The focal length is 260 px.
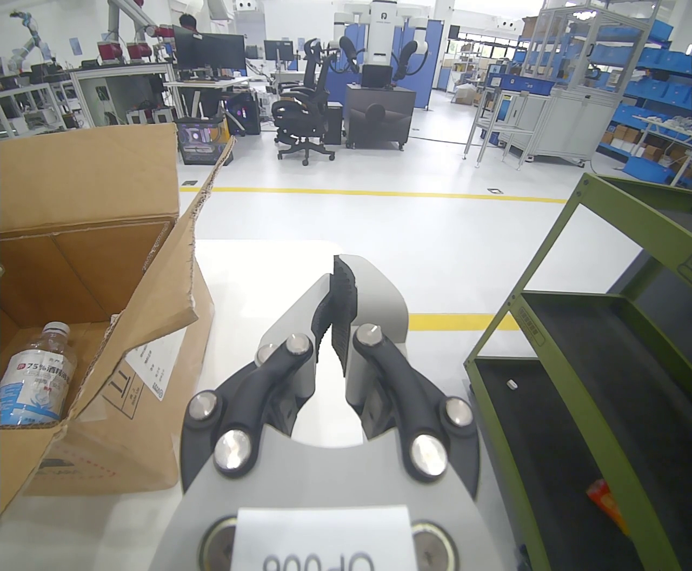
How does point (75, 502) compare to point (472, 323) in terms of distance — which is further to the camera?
point (472, 323)

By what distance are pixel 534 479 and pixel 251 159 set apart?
10.764 feet

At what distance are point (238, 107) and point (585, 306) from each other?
3.897 m

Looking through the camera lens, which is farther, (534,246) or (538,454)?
(534,246)

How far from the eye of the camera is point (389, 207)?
6.839 feet

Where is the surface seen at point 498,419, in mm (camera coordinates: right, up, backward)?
(472, -406, -704)

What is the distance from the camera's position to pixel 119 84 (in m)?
2.677

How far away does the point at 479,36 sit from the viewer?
182.47 inches

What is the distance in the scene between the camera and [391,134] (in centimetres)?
321.6

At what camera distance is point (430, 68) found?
4.362 meters

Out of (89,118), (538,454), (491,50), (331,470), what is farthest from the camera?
(491,50)

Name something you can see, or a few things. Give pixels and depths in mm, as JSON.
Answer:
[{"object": "brown cardboard box", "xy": [134, 411], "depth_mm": 193}]

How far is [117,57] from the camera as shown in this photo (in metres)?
2.531

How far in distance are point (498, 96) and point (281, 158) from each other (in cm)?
258.9

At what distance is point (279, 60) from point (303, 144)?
207.1cm

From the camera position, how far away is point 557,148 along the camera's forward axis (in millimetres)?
3135

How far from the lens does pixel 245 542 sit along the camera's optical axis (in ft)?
0.145

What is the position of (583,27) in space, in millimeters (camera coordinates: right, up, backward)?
(3131, 3096, -2667)
